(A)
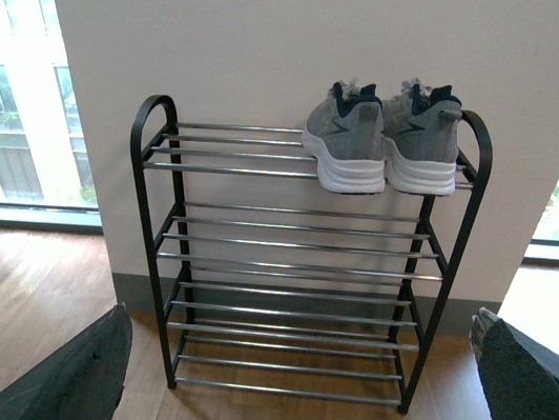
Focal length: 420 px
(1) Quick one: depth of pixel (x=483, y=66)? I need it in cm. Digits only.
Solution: 64.8
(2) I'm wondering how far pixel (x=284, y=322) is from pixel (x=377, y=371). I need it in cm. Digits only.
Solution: 23.1
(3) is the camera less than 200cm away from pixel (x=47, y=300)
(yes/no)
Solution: yes
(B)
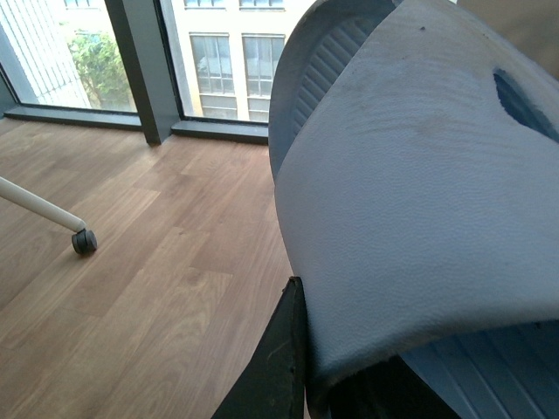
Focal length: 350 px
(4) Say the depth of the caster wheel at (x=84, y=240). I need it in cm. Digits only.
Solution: 82.1
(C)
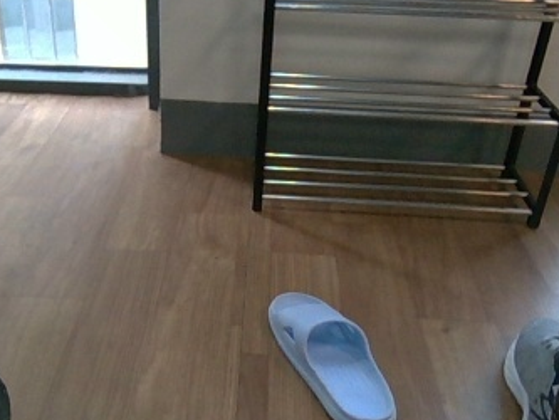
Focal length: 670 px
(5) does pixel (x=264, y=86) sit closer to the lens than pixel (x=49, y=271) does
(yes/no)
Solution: no
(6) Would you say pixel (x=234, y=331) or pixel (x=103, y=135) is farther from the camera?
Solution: pixel (x=103, y=135)
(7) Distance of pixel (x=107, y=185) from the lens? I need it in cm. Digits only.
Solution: 125.5
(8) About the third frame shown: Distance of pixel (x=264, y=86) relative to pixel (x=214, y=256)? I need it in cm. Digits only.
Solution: 32.1
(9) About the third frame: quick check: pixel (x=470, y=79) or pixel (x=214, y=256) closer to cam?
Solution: pixel (x=214, y=256)
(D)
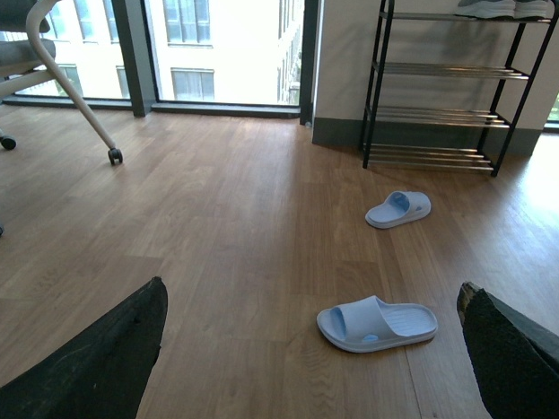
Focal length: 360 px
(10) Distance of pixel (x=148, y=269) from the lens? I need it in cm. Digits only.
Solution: 85.2
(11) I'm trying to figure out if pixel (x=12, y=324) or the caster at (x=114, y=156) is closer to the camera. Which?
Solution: pixel (x=12, y=324)
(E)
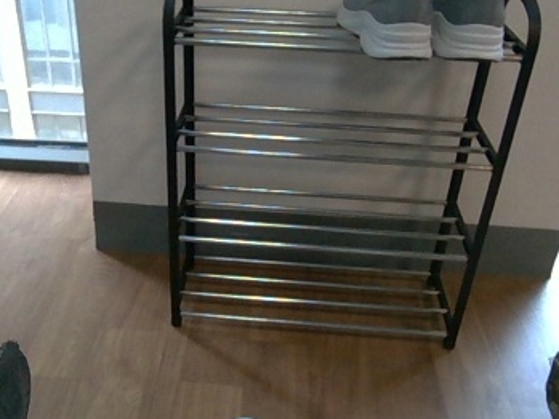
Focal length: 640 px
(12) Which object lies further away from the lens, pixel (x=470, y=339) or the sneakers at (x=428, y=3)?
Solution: pixel (x=470, y=339)
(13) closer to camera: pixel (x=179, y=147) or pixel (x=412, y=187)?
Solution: pixel (x=179, y=147)
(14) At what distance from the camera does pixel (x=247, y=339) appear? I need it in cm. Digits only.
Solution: 101.8
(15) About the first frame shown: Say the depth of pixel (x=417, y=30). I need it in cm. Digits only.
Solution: 62.4
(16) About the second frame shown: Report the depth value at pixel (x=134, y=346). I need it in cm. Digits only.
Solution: 62.3
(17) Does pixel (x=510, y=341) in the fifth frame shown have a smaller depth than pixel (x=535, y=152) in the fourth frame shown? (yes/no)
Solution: yes
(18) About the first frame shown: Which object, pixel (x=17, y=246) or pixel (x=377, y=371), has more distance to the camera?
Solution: pixel (x=17, y=246)
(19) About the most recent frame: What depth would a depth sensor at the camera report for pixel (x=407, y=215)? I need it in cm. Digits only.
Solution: 122.2
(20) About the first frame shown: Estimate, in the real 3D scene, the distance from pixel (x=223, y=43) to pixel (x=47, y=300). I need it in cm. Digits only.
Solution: 80.8
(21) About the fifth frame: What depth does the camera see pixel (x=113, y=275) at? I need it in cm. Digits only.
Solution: 115.9
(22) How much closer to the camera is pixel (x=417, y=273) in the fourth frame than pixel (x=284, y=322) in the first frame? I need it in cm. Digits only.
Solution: 13.4
